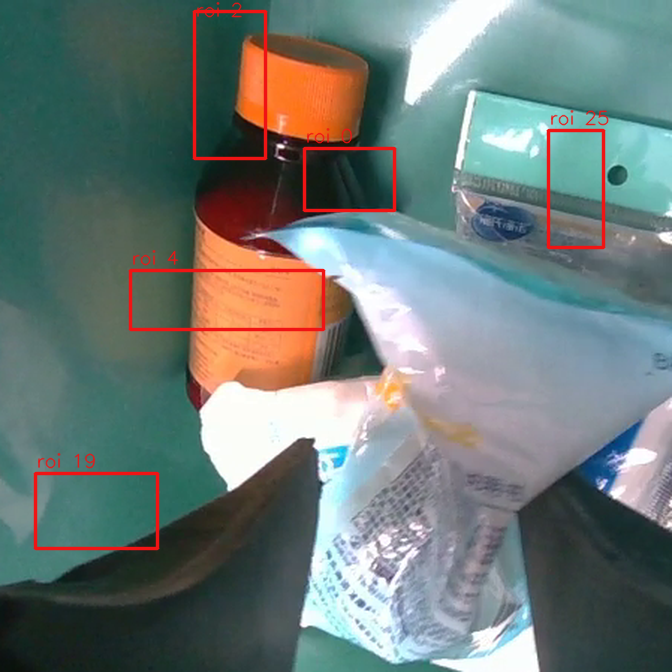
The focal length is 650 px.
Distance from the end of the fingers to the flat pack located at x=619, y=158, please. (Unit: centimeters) Estimated at 8.6 centimetres.
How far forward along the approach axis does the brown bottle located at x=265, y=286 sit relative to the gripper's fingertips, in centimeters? The brown bottle located at x=265, y=286 is 3.3 centimetres ahead.
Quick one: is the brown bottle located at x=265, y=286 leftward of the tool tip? yes
